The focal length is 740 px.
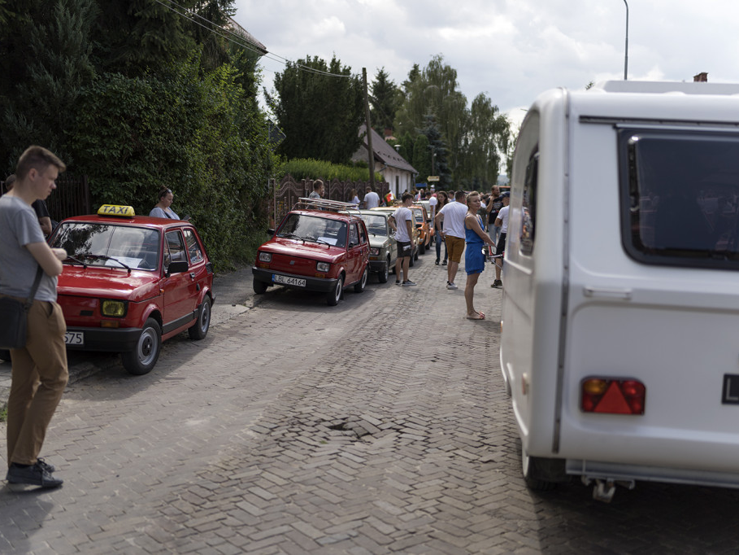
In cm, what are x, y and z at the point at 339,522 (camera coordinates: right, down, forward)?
(-18, 144, 435)

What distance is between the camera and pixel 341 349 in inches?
378

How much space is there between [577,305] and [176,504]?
2723 millimetres

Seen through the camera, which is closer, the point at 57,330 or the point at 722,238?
the point at 722,238

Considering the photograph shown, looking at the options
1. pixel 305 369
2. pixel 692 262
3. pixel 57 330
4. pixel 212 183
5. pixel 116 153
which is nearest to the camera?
pixel 692 262

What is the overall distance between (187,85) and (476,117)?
198ft

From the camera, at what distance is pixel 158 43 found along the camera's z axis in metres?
15.2

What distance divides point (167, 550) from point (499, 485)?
2243mm

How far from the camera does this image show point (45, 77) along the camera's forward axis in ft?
42.7

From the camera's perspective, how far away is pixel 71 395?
711 cm

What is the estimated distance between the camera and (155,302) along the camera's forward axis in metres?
8.23

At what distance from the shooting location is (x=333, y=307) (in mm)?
13779

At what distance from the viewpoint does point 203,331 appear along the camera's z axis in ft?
33.5

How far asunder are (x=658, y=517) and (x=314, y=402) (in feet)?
11.0

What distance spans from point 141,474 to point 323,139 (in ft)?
128

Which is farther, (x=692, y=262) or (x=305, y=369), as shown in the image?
(x=305, y=369)

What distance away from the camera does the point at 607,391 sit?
3589 mm

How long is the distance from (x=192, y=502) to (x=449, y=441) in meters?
2.19

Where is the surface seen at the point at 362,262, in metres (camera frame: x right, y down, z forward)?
(-0.16, -0.32, 15.66)

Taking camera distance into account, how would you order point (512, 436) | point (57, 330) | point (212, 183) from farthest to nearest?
1. point (212, 183)
2. point (512, 436)
3. point (57, 330)

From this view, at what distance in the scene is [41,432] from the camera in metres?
4.75

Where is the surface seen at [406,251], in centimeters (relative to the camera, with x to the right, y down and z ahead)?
(83, -60, 1669)
